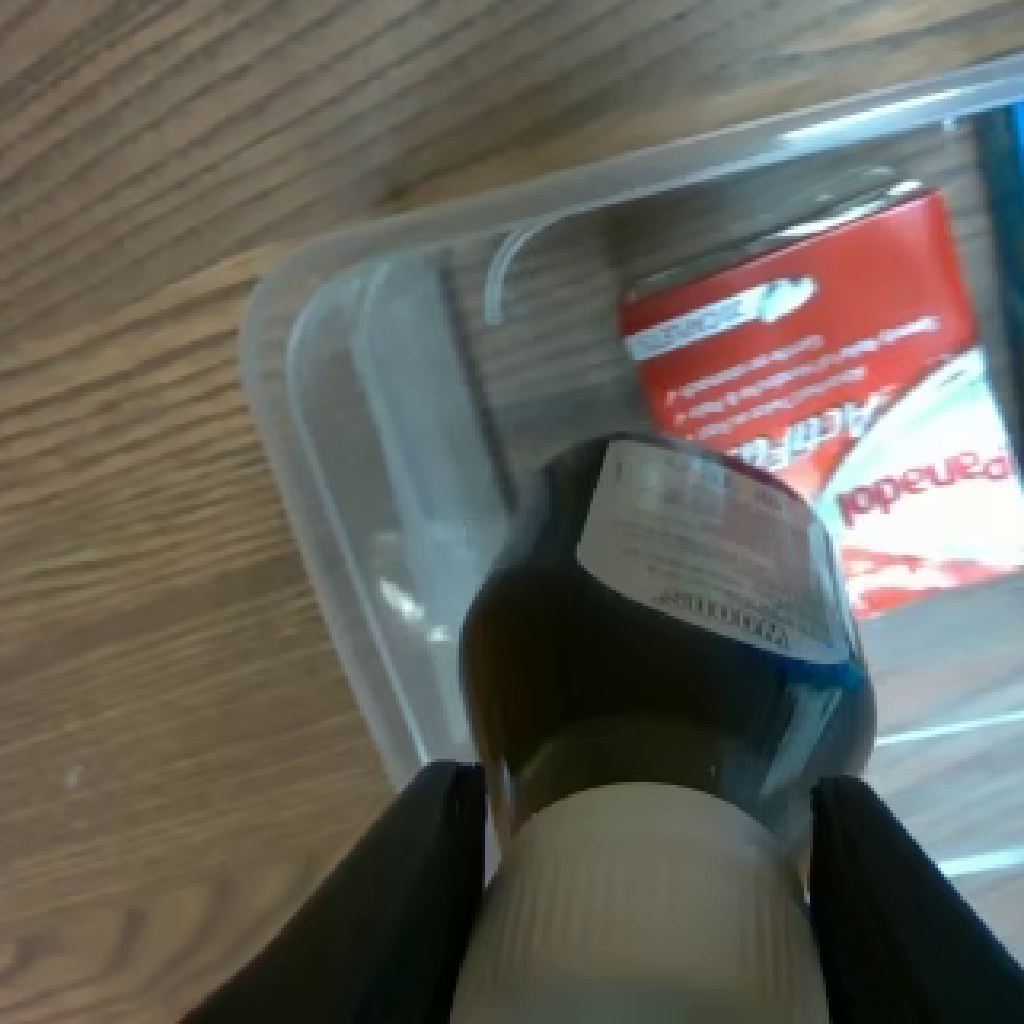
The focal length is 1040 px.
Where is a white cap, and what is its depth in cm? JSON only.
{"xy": [645, 926], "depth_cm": 7.1}
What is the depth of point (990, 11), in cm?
22.3
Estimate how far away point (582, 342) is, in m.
0.250
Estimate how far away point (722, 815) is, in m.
0.082
